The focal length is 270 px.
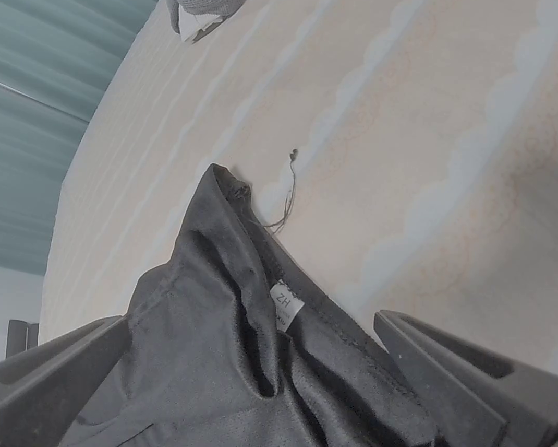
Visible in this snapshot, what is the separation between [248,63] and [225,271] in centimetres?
18.0

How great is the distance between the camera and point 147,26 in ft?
2.48

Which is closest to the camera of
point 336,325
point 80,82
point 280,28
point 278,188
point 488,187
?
point 488,187

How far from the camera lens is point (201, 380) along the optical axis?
144 mm

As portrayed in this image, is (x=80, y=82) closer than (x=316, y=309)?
No

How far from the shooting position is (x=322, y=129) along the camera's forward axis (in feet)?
0.49

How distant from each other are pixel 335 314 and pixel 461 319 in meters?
0.05

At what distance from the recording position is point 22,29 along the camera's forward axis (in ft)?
2.41

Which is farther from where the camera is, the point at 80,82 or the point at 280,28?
the point at 80,82

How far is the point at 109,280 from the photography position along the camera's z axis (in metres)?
0.31

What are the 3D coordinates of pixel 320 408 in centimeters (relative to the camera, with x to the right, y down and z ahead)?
(1.8, 7.4, 9.8)

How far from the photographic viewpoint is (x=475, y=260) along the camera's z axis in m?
0.09

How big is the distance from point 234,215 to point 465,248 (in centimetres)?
11.5

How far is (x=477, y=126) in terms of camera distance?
0.09m

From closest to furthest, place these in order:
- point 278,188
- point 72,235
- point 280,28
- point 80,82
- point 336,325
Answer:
point 336,325, point 278,188, point 280,28, point 72,235, point 80,82

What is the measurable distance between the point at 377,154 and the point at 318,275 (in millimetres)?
64

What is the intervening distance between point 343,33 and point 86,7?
4.872 feet

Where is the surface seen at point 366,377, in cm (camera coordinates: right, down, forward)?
(3.4, 5.9, 9.6)

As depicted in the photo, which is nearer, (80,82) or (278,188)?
(278,188)

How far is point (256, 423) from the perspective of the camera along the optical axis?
0.11 metres

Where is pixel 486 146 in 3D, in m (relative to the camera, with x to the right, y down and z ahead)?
(0.083, -0.027, 0.090)

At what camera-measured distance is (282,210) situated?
0.511 feet

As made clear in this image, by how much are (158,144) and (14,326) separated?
2393 millimetres
